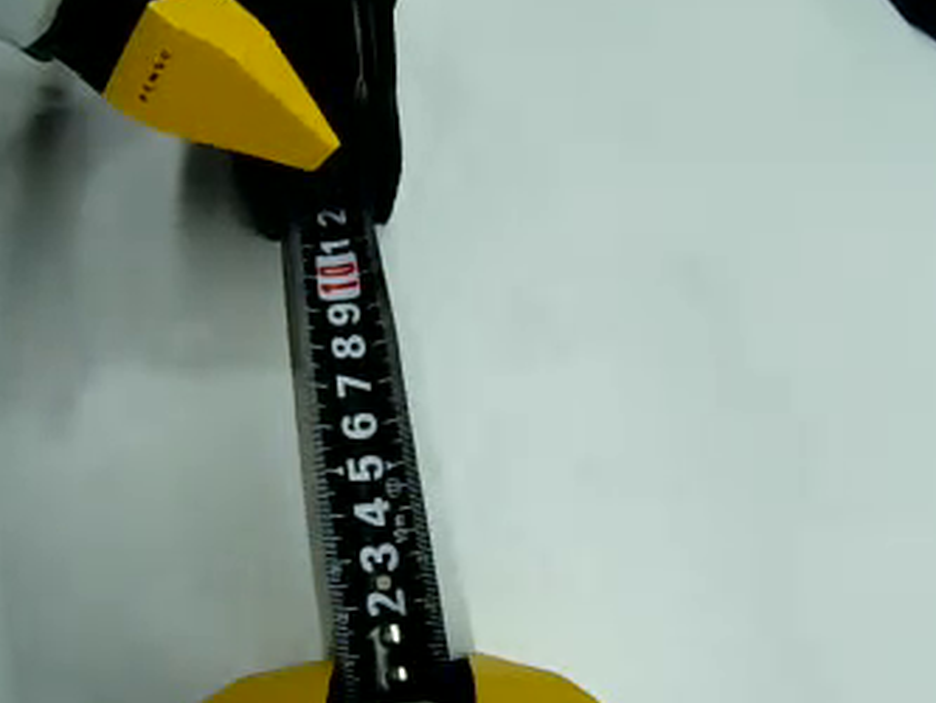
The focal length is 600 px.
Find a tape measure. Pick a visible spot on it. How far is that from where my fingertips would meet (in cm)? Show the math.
Where the fingertips would meet: at (418, 634), depth ~ 12.5 cm
Tape measure: at (366, 499), depth ~ 11.9 cm
Forward = object depth - fingertip depth = 11.9 - 12.5 = -0.6 cm
Right of the fingertips ~ -1.1 cm
Down from the fingertips ~ -3.4 cm
Distance = sqrt(forward**2 + right**2 + down**2) = sqrt((-0.6)**2 + (-1.1)**2 + (-3.4)**2) = 3.6 cm
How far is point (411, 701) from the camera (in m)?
0.102
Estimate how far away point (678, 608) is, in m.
0.128
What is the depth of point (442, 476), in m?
0.142
